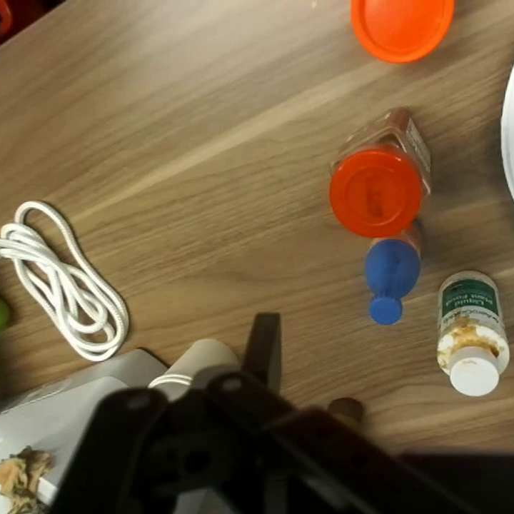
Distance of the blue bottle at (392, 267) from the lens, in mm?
Approximately 294 mm.
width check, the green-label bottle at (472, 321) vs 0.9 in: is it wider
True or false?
true
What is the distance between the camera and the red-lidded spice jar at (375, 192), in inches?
Its depth is about 9.7 in.
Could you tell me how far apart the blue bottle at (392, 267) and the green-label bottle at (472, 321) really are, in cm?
Somewhere around 5.9 cm.
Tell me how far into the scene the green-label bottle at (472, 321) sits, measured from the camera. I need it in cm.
Maybe 30.7 cm.
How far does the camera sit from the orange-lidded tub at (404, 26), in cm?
Close to 26.5 cm.
